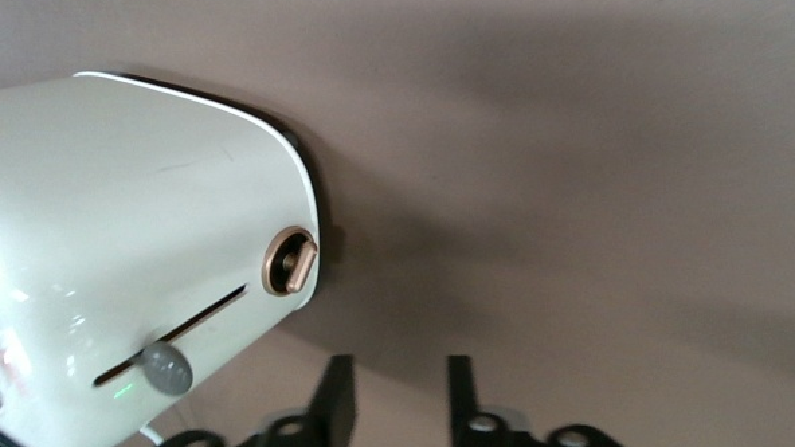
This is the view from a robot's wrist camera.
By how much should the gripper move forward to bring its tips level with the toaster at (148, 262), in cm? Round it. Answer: 5 centimeters more.
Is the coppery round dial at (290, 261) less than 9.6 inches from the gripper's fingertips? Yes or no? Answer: yes
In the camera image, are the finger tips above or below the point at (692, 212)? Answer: The finger tips appear below the point at (692, 212) in the camera image.
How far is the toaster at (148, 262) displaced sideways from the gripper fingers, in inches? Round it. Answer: It's 4 inches left.
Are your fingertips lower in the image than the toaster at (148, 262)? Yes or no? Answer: Yes.
